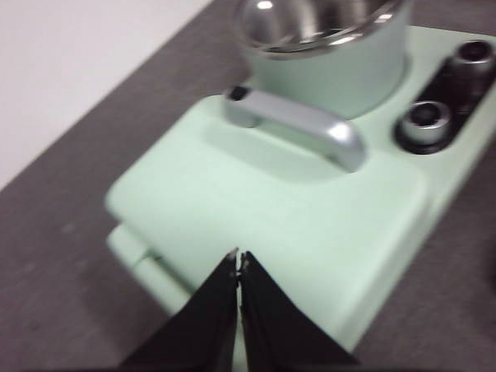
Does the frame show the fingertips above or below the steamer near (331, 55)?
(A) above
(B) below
(B) below
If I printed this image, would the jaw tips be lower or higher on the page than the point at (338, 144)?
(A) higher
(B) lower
(B) lower
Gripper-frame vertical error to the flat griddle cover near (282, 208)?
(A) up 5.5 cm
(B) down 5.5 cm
(B) down 5.5 cm
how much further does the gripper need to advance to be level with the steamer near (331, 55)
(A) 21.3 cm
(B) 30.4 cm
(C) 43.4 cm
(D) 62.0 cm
(A) 21.3 cm
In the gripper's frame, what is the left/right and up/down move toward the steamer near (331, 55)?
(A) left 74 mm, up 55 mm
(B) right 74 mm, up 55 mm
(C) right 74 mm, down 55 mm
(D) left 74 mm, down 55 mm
(B) right 74 mm, up 55 mm
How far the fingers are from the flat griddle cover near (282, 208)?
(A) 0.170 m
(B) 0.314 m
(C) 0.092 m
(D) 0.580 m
(A) 0.170 m
